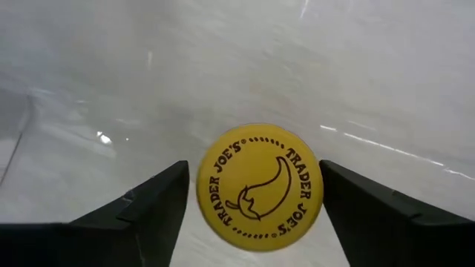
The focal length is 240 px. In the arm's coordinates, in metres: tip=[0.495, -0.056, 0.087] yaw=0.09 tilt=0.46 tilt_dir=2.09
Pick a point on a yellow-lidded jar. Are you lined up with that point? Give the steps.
Yellow-lidded jar: at (258, 188)
Spot straight below the gripper: (259, 174)
Gap right in the picture ~ 0.002 m
Gap up in the picture ~ -0.003 m
Picture right, in the arm's axes = (cos(yaw), sin(yaw)) = (cos(0.09), sin(0.09)) = (0.996, 0.090)
Picture up, in the arm's axes = (-sin(yaw), cos(yaw)) = (-0.090, 0.996)
Move = gap right * picture right + gap up * picture up = 0.002 * (0.996, 0.090) + (-0.003) * (-0.090, 0.996) = (0.002, -0.003) m
Goal = tip + move = (0.495, -0.056) + (0.002, -0.003) = (0.497, -0.059) m
Length of the move = sqrt(0.002**2 + (-0.003)**2) = 0.004 m
Lined up (within 0.02 m)? 0.004 < 0.02, so yes
